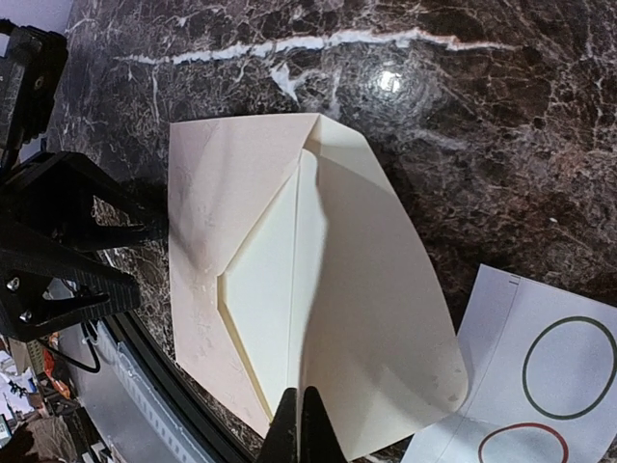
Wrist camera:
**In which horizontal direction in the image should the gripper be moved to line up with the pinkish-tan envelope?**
Left.

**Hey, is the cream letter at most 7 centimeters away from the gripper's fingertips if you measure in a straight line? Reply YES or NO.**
YES.

